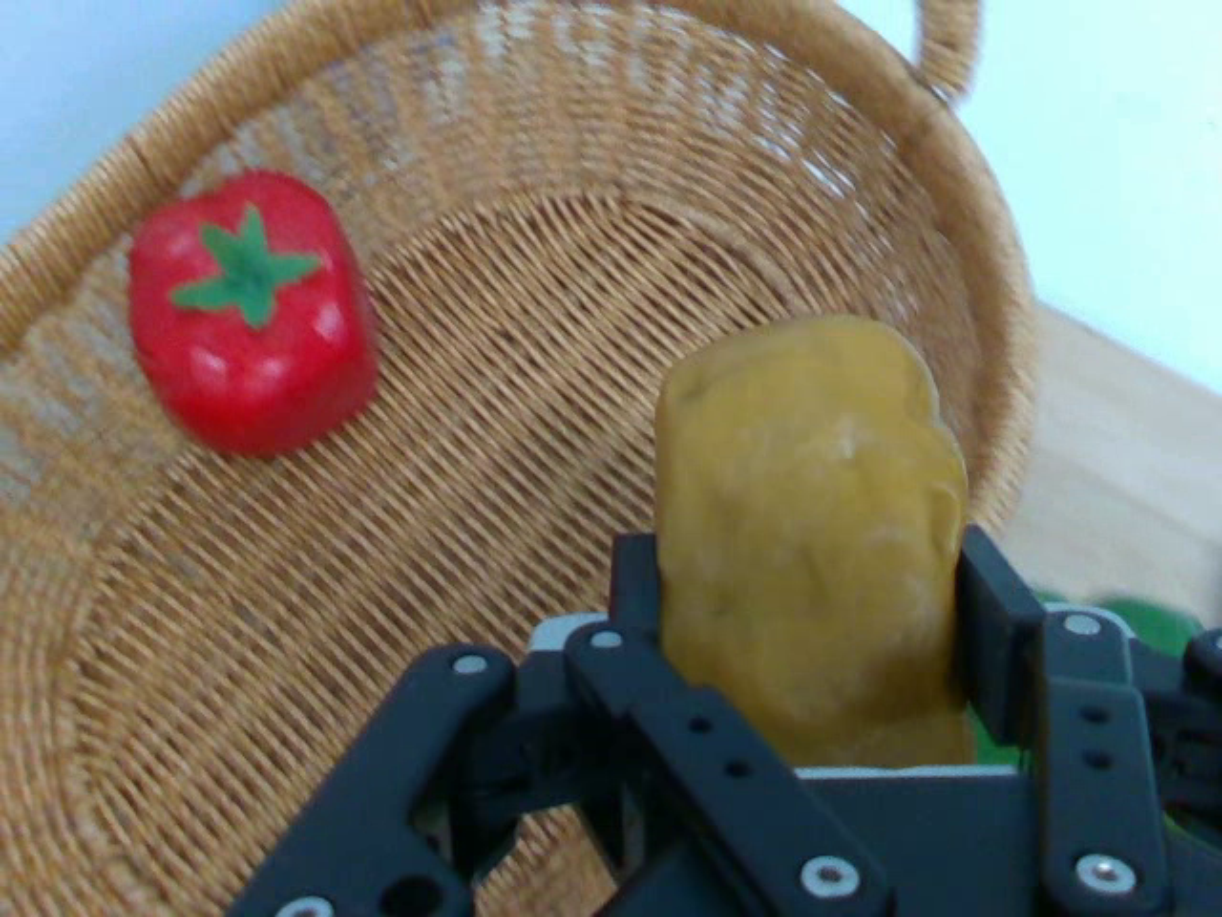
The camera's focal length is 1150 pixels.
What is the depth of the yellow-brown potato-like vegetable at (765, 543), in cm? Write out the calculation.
Real size: about 4.4 cm
Endpoints: (658, 547), (961, 538)
Size in pixels = sqrt((961 - 658)^2 + (547 - 538)^2) = 303 px
Depth = focal length * real size / size in pixels = 1150 * 4.4 / 303 = 16.7 cm
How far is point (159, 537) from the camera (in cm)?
37.2
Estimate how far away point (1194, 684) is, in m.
0.139
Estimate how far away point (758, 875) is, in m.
0.092
